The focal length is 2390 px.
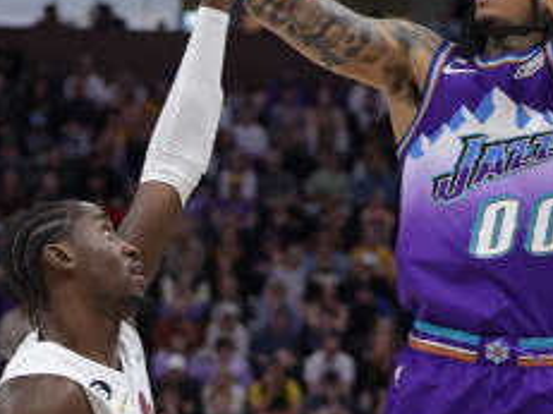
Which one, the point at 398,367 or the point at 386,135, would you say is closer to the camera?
the point at 398,367

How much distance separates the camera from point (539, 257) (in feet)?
19.3

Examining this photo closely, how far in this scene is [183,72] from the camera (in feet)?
18.1

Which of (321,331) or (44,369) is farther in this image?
(321,331)

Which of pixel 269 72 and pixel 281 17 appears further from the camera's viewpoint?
pixel 269 72

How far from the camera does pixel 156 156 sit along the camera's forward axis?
5564 millimetres

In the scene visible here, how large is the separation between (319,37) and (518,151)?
624mm

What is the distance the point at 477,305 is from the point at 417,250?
0.23 meters

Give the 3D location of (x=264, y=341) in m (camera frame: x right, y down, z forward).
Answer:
(-0.10, 1.12, 19.96)

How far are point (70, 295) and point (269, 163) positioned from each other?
18.2 meters

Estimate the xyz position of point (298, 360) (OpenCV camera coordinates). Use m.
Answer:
(0.18, 1.27, 19.77)

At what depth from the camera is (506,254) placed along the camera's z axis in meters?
5.88

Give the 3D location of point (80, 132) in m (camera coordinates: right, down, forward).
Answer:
(-1.93, -0.73, 23.58)

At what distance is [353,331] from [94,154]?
4.01m

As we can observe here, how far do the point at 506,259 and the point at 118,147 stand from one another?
17.1 m

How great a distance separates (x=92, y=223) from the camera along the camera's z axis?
5015 mm

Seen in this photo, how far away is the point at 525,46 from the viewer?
20.1ft

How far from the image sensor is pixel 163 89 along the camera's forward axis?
25301mm

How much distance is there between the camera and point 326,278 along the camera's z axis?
2061 cm

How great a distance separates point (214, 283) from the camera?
20873 mm

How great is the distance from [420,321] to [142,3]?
21.8 metres

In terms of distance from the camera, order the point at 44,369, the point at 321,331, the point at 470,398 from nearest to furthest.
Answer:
1. the point at 44,369
2. the point at 470,398
3. the point at 321,331

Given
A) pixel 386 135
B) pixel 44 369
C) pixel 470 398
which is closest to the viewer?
pixel 44 369
